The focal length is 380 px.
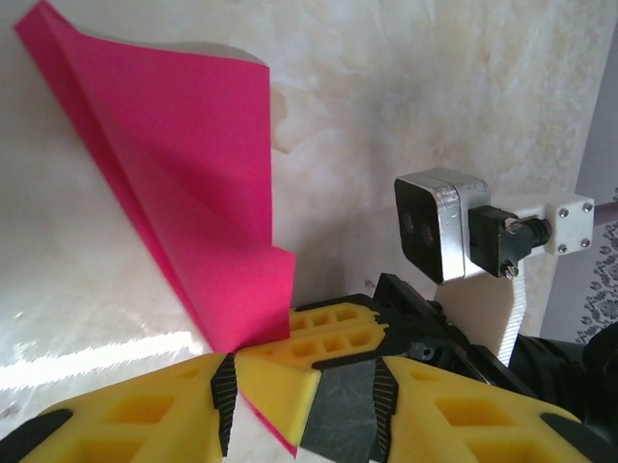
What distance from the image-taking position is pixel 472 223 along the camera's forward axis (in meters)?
0.141

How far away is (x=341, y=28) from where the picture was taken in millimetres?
175

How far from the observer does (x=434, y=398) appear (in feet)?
0.227

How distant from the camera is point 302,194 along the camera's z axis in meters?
0.180

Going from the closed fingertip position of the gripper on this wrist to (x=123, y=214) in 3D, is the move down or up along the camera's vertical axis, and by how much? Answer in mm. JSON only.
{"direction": "up", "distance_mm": 41}

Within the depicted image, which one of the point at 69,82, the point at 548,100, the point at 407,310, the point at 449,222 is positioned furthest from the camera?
the point at 548,100

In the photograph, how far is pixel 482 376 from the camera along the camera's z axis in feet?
0.479

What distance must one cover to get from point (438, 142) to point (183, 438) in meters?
0.246

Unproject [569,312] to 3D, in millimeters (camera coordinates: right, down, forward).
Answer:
(442, 128, 623)

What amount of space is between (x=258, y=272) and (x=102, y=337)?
0.058 meters

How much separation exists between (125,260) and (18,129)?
0.049 m

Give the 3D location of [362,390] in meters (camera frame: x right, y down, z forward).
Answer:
(0.023, 0.059, 0.144)

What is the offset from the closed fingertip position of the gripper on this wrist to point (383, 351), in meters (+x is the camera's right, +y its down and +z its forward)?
(0.031, 0.011, 0.053)

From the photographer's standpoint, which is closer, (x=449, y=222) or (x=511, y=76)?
(x=449, y=222)

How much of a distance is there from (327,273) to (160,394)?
14.1 cm

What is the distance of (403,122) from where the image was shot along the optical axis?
0.224 meters

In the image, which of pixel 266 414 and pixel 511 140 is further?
pixel 511 140

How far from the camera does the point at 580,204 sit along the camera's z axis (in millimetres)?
134

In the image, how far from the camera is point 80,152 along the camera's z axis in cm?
11.4

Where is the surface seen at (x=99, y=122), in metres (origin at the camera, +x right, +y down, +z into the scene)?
(-0.061, -0.034, 0.114)

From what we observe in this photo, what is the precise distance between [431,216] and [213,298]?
89 millimetres

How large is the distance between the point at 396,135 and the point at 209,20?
127mm

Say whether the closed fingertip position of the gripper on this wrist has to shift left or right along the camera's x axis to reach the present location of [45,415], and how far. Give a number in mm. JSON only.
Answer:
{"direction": "left", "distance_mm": 44}

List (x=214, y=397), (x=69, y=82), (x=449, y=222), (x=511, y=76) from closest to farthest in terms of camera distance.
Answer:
(x=214, y=397)
(x=69, y=82)
(x=449, y=222)
(x=511, y=76)

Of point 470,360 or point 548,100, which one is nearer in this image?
point 470,360

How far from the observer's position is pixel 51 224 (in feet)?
0.368

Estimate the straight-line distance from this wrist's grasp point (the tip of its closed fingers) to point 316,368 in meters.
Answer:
0.049
